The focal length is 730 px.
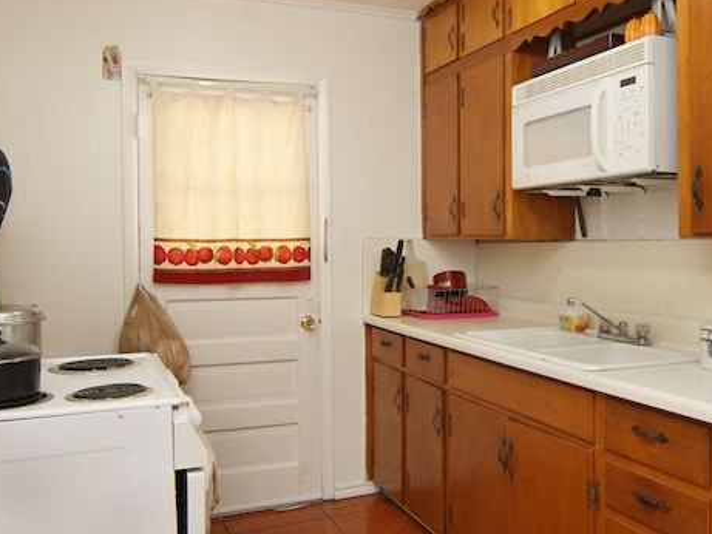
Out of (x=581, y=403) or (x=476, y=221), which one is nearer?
(x=581, y=403)

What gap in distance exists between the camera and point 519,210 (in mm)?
2958

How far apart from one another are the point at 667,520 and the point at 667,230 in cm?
119

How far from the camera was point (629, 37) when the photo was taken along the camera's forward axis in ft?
7.36

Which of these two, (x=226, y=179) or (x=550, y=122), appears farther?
(x=226, y=179)

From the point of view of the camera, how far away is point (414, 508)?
3.26m

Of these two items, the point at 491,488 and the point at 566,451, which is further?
the point at 491,488

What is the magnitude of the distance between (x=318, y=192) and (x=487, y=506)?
1731 mm

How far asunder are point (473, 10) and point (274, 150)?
1.12 meters

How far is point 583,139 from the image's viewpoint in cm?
243

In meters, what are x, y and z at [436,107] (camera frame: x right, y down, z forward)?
(0.40, -0.78, 3.58)

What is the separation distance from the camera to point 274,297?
3.58 metres

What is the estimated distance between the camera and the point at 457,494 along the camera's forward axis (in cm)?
284

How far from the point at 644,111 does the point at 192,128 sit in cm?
206

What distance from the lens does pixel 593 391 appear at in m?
2.02

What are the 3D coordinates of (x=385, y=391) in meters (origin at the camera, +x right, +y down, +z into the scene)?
(0.14, 0.60, 3.52)

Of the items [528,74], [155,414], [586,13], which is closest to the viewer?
[155,414]

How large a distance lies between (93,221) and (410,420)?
1.63m

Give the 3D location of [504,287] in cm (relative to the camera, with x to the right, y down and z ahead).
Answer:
(75, 10, 364)

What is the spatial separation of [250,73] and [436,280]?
1343 mm

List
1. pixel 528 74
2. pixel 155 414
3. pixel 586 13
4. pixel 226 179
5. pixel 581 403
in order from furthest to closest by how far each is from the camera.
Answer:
pixel 226 179, pixel 528 74, pixel 586 13, pixel 581 403, pixel 155 414

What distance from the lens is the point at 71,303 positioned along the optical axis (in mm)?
3253

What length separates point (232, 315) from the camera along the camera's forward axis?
11.5 ft
